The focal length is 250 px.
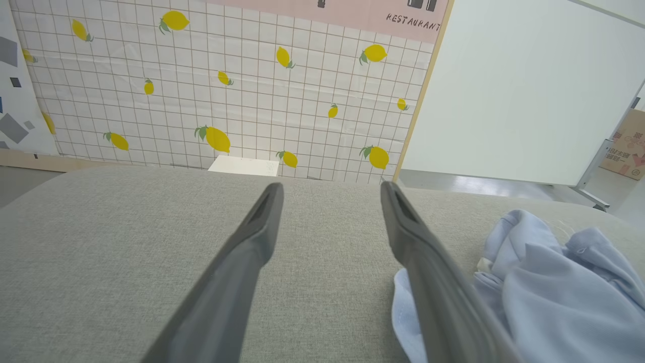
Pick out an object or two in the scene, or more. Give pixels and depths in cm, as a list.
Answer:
- lemon-patterned tiled wall (226, 91): 78.1 cm

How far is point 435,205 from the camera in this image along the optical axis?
392 mm

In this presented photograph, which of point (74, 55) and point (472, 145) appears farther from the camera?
point (472, 145)

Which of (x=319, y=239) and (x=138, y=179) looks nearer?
(x=319, y=239)

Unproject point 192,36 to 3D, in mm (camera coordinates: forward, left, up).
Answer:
(700, 371, 393)

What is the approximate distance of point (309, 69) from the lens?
0.77m

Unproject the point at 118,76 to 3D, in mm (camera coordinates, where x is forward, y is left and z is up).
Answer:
(734, 623, 293)

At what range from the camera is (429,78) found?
2.627ft

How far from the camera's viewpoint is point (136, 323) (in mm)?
174

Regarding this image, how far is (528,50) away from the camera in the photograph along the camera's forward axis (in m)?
0.95

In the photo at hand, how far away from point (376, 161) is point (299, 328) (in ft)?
2.64

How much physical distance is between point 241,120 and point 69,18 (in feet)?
1.78

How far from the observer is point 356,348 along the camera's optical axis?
0.598 feet

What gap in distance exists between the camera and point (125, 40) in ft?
2.26

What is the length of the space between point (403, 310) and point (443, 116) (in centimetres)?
104.7

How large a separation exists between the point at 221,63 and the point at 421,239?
82.2 cm

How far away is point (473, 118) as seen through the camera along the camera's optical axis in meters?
1.08
